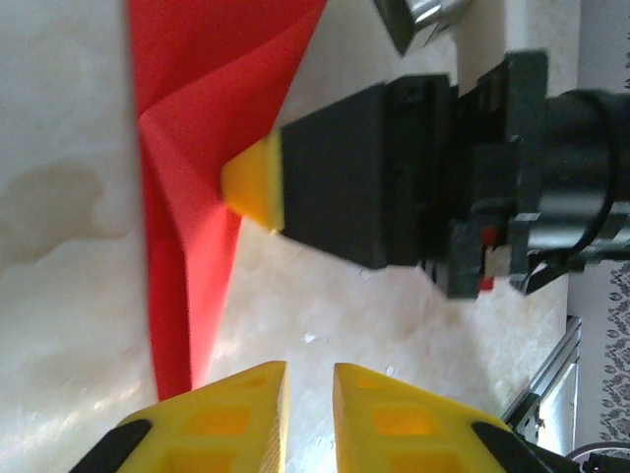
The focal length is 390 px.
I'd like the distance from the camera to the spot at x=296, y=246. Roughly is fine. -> Somewhere near 19 cm.
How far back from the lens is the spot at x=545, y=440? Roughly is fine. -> It's about 54 cm away.
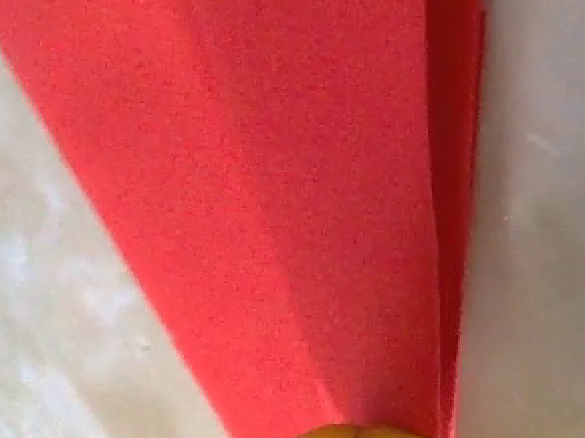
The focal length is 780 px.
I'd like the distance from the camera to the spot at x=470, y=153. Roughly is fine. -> Somewhere near 8 cm.
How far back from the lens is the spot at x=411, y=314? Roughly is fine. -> It's about 8 cm away.
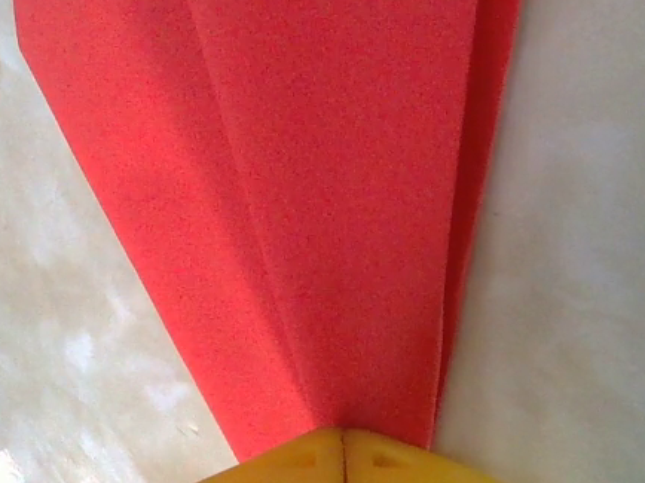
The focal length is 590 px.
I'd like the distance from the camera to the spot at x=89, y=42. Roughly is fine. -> Somewhere near 10 cm.
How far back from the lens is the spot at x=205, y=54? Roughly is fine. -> It's about 9 cm away.
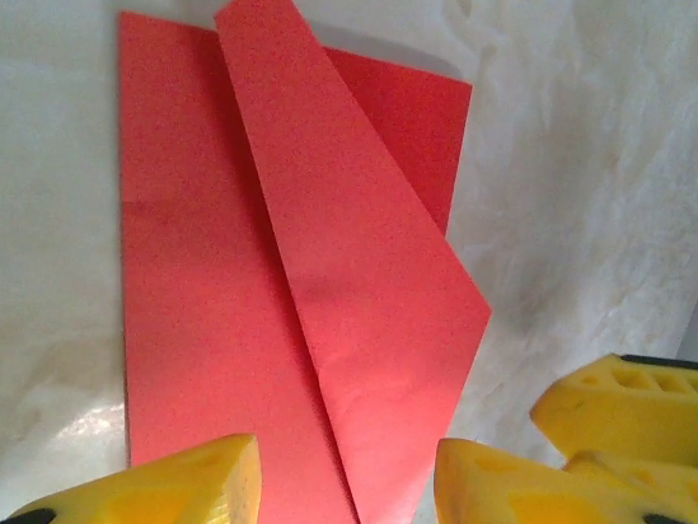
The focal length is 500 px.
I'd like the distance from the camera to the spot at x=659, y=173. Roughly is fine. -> Somewhere near 31 cm.
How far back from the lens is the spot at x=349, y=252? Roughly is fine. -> It's about 12 cm away.
